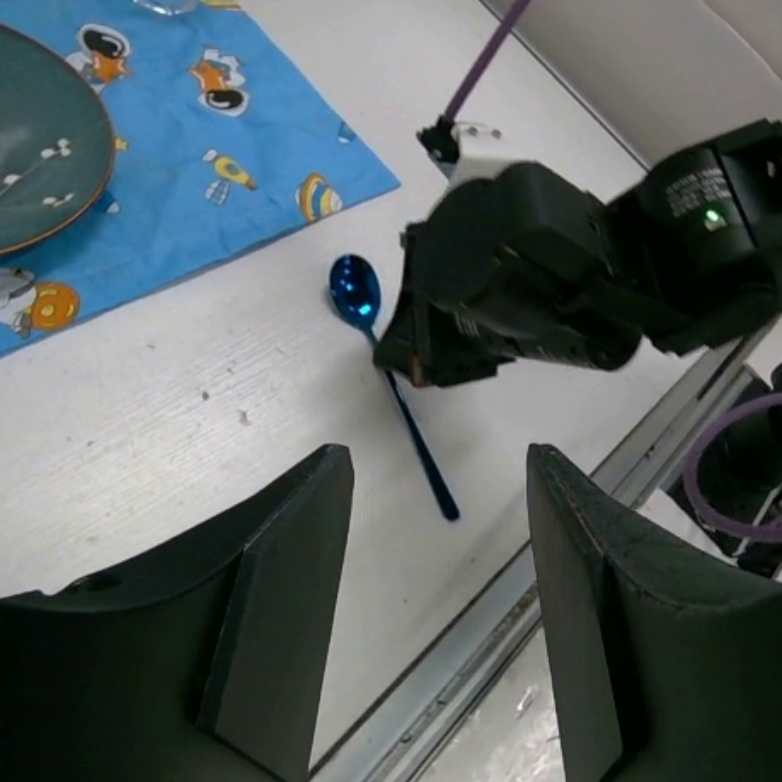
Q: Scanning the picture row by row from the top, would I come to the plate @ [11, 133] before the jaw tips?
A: yes
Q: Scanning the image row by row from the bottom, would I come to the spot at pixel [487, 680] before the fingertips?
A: yes
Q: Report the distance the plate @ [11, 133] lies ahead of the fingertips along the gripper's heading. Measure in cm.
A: about 32.3 centimetres
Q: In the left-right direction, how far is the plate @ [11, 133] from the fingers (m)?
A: left by 0.292 metres
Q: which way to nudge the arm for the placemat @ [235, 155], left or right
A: left
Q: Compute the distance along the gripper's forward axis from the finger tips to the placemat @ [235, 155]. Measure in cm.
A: about 38.2 centimetres
